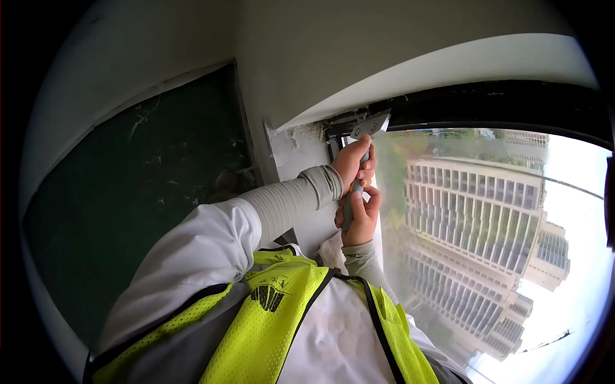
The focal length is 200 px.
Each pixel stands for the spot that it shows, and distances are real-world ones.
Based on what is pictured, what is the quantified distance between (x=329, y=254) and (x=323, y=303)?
0.310 metres

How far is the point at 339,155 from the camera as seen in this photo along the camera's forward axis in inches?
12.92

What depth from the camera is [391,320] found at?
19.5 centimetres

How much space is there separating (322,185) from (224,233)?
16.4 centimetres

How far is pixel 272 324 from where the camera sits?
139 mm

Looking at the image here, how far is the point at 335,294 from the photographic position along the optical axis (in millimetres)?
227

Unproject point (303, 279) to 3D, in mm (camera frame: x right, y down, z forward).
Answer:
(-18, 86, 207)

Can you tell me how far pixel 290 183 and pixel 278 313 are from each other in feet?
0.617

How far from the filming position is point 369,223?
331mm

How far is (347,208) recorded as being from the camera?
0.354 m

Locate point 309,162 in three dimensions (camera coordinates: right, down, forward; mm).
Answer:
(-29, -104, 511)

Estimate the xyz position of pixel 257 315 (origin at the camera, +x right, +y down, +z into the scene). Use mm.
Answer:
(-49, 88, 130)

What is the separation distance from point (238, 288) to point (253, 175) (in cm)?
97.3

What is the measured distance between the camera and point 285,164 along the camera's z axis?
48.9cm

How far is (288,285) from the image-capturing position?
18.6 cm

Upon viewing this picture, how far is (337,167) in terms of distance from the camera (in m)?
0.316
